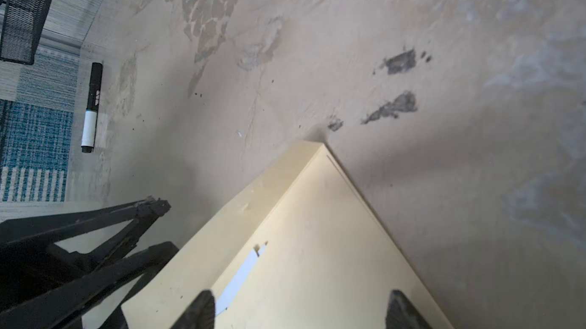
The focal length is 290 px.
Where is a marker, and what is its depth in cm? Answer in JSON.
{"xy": [89, 131], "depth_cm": 47.4}
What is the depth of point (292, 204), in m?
0.15
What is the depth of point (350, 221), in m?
0.12
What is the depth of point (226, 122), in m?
0.21
